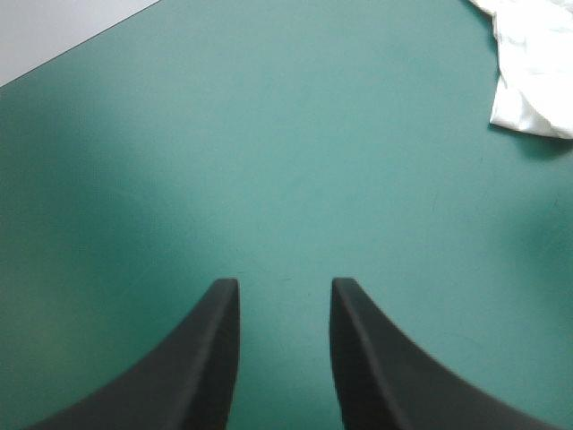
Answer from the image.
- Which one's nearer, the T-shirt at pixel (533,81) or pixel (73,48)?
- the T-shirt at pixel (533,81)
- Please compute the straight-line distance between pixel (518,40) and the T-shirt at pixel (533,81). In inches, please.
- Roughly 2.3 in in a straight line.
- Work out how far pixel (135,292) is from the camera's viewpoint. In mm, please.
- It's roughly 426 mm from the lens.
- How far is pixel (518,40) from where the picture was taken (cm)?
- Close to 50.8 cm.
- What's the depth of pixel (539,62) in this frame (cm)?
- Somewhere near 49.2 cm.
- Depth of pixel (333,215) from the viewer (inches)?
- Estimated at 17.3 in.
